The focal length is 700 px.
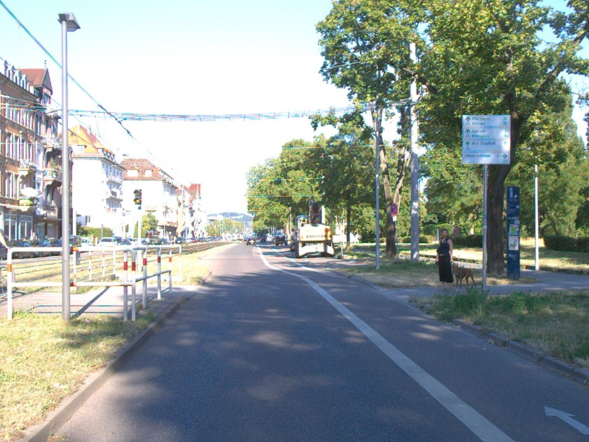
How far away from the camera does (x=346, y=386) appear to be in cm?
721

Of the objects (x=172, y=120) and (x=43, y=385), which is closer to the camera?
(x=43, y=385)

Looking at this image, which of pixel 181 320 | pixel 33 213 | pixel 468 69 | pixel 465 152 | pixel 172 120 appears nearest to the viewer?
pixel 181 320

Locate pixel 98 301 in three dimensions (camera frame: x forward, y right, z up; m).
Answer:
(14.49, -4.13, -1.61)

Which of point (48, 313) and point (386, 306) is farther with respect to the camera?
point (386, 306)

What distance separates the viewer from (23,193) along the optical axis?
6806 cm

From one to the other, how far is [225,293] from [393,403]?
484 inches

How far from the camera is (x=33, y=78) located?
251 ft

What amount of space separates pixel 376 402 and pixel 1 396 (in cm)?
333

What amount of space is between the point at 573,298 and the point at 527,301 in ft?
7.03

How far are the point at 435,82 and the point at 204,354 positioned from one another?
1711 cm

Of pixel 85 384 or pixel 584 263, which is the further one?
pixel 584 263

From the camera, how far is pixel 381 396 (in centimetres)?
680

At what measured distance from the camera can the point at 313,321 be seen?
42.0 feet

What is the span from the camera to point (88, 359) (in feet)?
24.7

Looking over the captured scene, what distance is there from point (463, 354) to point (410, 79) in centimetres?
1725

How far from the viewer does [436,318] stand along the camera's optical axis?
13.6 meters

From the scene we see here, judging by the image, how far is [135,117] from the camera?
1289 inches

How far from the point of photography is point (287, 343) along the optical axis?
33.4ft

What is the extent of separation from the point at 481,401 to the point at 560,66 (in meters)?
15.6

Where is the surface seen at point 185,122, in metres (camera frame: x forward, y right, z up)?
(33.95, -5.33, 4.60)

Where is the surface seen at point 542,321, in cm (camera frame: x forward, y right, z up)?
(1135, 400, -154)

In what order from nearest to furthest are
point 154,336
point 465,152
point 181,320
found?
point 154,336
point 181,320
point 465,152
